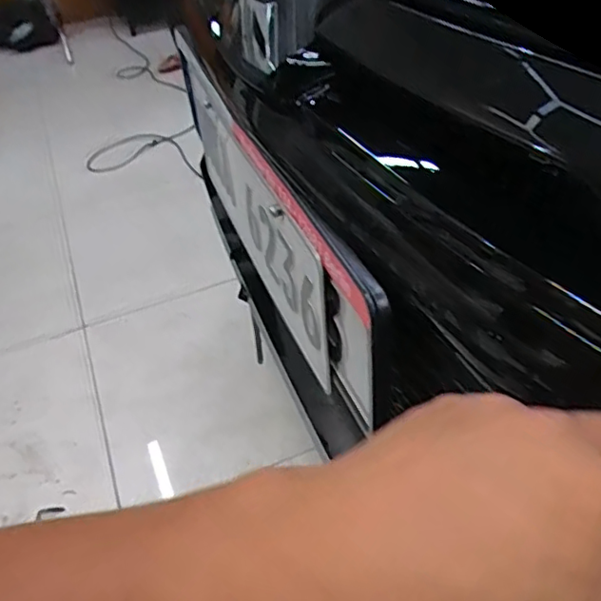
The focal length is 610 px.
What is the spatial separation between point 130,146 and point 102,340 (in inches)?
32.94

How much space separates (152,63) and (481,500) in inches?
98.85

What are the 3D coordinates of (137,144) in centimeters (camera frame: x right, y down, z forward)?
(-53.7, -51.5, 200.1)

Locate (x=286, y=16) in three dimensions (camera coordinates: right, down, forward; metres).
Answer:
(-0.009, -0.189, 0.405)

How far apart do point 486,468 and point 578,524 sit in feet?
0.090

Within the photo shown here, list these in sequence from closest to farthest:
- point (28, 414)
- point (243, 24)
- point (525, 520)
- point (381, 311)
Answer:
point (525, 520)
point (381, 311)
point (243, 24)
point (28, 414)

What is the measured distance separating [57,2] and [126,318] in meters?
1.273

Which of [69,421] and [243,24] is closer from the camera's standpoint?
[243,24]

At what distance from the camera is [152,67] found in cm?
236.8

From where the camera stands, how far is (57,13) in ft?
7.018

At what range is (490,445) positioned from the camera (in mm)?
183

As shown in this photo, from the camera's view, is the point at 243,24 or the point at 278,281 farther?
the point at 278,281

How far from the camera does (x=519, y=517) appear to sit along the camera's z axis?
0.547 ft

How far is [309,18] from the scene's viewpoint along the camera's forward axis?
0.391 metres

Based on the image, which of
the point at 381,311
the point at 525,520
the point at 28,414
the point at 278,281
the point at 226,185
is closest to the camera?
the point at 525,520

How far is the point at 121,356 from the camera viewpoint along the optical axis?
1468 mm

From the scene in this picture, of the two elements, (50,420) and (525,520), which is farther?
(50,420)

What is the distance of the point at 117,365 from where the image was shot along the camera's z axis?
4.803 feet

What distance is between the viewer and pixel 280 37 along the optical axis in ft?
1.348

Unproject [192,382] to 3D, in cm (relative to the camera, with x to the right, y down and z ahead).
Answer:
(-26.8, 20.4, 151.0)

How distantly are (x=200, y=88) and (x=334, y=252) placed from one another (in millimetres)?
317

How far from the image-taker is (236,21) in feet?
1.521

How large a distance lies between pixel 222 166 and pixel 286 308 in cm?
18.7
